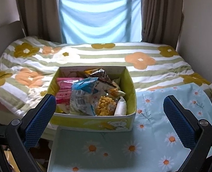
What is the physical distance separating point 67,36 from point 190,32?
1.58 meters

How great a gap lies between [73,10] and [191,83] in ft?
4.98

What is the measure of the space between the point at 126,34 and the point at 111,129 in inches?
58.28

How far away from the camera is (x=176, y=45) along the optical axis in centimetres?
142.8

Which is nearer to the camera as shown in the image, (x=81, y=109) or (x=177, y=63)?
(x=81, y=109)

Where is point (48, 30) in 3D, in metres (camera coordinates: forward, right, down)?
(1.445, -0.775, -0.693)

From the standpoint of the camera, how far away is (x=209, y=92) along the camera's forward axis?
68.0 centimetres

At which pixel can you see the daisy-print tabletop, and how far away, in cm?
(131, 148), 39.6 cm

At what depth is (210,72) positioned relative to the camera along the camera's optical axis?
34.77 inches

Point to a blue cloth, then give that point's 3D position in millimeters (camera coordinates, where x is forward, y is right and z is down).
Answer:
(98, 19), at (1476, -107, -839)

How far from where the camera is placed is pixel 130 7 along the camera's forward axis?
1.37m

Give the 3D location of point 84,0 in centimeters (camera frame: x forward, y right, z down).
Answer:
(130.8, -28.6, -103.2)

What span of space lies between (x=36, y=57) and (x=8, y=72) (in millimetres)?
343

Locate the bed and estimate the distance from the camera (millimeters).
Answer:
(102,57), 1201 millimeters

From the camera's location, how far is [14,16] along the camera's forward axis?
3.767 feet

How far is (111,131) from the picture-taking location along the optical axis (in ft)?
1.44

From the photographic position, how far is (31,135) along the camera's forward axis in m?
0.07

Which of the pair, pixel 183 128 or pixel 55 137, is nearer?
pixel 183 128

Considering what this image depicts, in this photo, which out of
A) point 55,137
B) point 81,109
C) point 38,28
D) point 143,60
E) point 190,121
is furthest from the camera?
point 38,28

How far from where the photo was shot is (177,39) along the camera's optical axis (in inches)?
54.11
